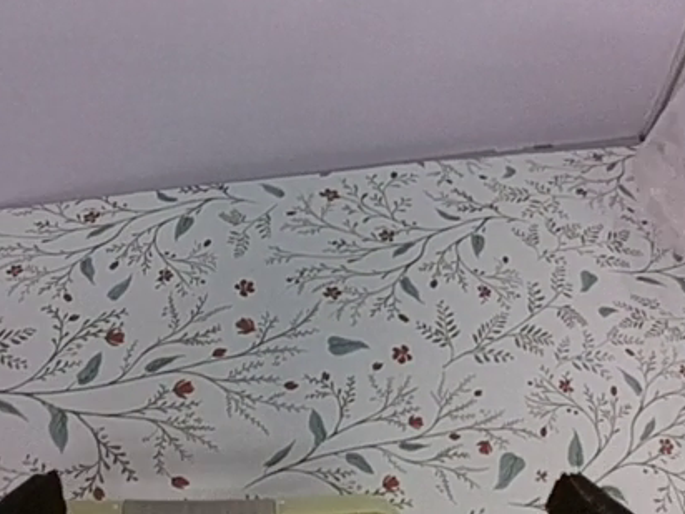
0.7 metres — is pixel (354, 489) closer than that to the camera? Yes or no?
Yes
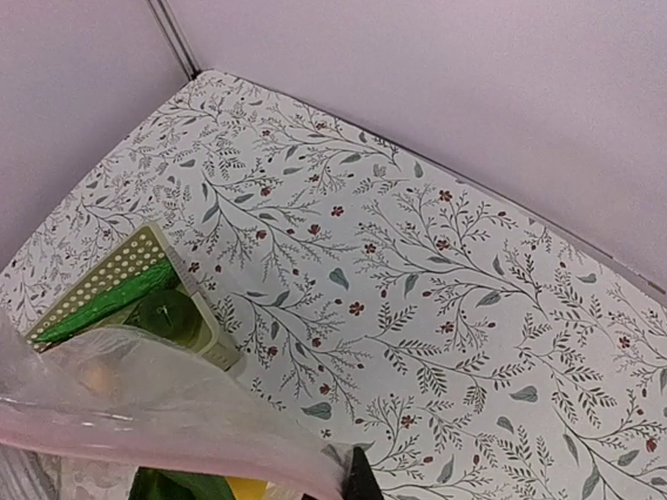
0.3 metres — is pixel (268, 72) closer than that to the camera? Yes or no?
No
